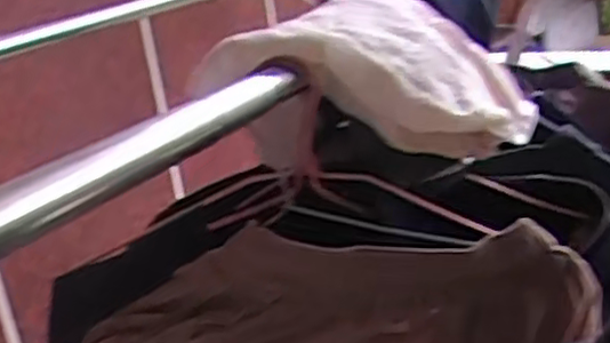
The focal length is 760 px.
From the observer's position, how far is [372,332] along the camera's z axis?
1.713 ft

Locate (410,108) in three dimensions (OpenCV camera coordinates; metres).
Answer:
(0.072, -0.043, 0.521)

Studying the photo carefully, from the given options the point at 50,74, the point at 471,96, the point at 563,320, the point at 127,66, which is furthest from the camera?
the point at 127,66

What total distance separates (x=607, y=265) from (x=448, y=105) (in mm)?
191

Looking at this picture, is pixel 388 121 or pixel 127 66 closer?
pixel 388 121

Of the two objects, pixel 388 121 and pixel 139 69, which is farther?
pixel 139 69

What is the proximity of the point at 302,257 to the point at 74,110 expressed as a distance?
31.00 inches

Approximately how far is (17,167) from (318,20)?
0.701 m

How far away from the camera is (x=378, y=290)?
0.501 metres

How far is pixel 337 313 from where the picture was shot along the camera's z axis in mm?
510

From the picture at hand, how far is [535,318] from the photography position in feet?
1.631

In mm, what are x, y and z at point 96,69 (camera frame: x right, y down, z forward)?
(-318, -156, 1179)

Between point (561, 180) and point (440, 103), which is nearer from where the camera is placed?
point (440, 103)

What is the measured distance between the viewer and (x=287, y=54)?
50.4cm

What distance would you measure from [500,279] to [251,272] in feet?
0.551

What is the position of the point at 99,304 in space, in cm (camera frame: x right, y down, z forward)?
(-15.9, 10.3, 59.5)

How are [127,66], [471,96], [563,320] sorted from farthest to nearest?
1. [127,66]
2. [471,96]
3. [563,320]

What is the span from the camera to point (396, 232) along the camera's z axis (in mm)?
505

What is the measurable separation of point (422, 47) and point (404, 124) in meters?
0.066

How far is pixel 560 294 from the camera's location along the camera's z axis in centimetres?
49.1

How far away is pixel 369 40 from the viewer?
52.4cm

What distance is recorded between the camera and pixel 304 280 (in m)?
0.512

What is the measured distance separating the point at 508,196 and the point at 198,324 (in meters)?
0.256
